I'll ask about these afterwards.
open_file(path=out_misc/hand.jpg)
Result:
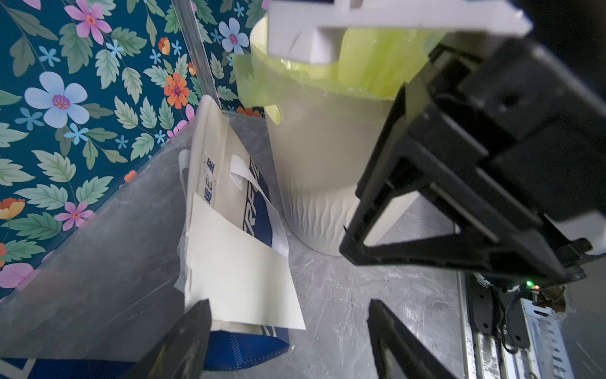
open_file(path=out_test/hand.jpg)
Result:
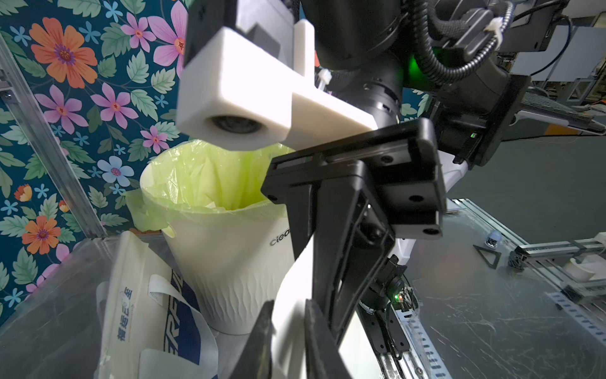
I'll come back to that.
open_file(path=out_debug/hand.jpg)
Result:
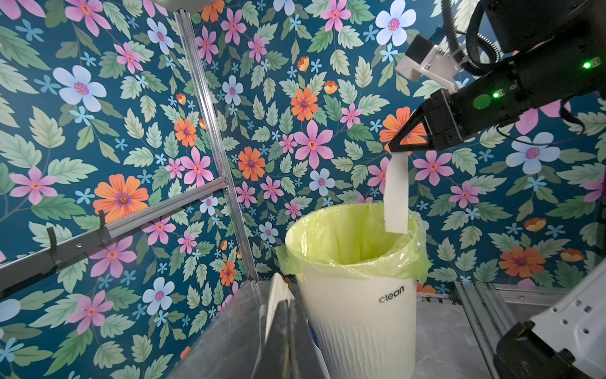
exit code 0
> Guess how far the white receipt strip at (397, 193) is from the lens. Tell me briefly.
Around 352 mm.
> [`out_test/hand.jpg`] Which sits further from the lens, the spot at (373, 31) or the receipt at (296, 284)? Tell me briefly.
Looks like the spot at (373, 31).
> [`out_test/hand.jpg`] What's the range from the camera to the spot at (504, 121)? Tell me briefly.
Roughly 287 mm.
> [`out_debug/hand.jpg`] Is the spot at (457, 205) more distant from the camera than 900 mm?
nope
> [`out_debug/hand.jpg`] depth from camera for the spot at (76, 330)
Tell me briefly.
Around 423 mm.
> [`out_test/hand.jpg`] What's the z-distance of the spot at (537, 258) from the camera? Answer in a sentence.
It's roughly 601 mm from the lens.
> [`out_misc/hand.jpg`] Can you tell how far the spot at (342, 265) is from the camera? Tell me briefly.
388 mm.
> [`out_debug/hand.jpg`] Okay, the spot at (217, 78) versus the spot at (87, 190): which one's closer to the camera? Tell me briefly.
The spot at (87, 190), by the look of it.
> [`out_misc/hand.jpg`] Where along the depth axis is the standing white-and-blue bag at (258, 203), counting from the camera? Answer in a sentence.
Its depth is about 265 mm.
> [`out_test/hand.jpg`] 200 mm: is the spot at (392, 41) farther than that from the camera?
nope
